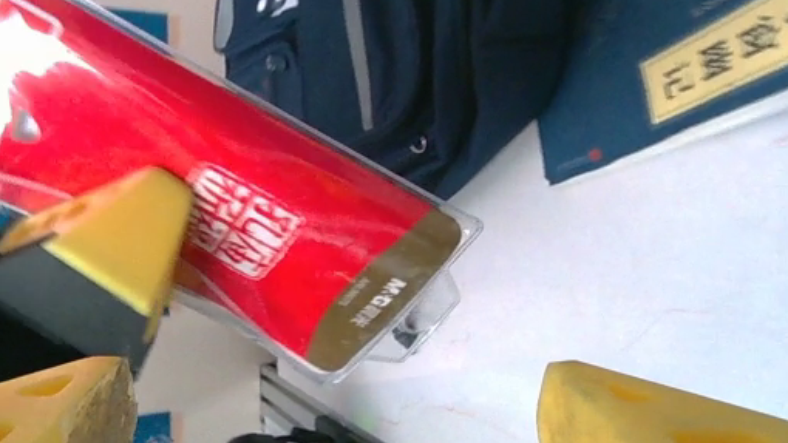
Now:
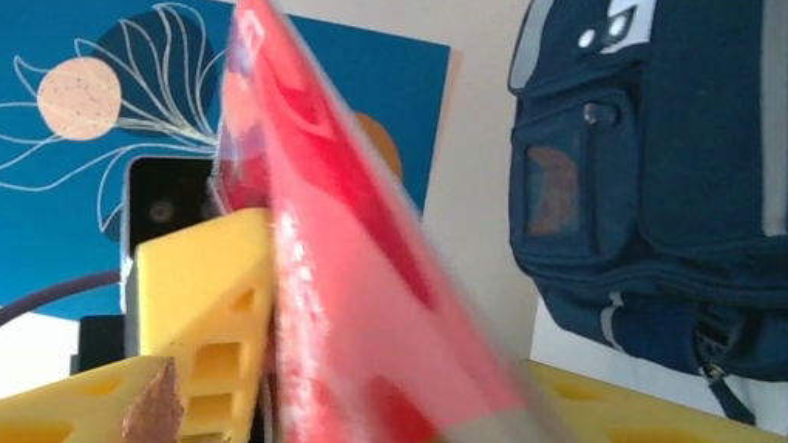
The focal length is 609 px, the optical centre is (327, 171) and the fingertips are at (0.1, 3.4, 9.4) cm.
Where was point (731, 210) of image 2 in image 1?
[349, 119]
